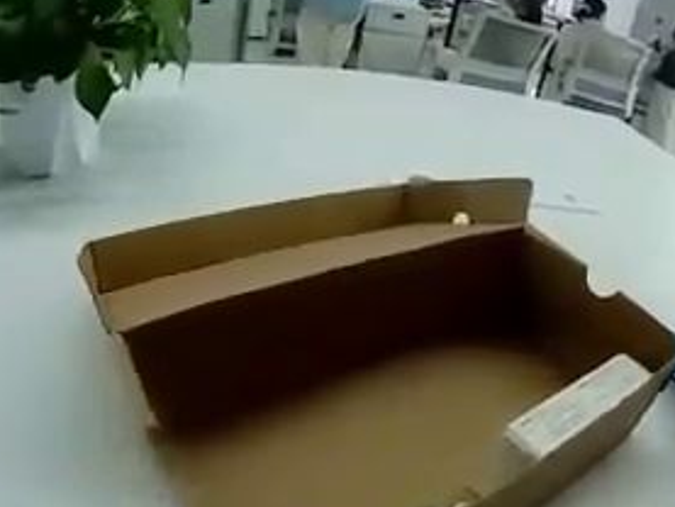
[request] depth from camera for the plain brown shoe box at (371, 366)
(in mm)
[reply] 346 millimetres
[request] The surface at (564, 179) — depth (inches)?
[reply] 27.9 inches
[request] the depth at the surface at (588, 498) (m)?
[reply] 0.263 metres
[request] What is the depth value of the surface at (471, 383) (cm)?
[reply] 33.9 centimetres
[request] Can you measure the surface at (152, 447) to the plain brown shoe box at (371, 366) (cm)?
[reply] 15.7 centimetres
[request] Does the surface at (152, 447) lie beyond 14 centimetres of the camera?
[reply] yes
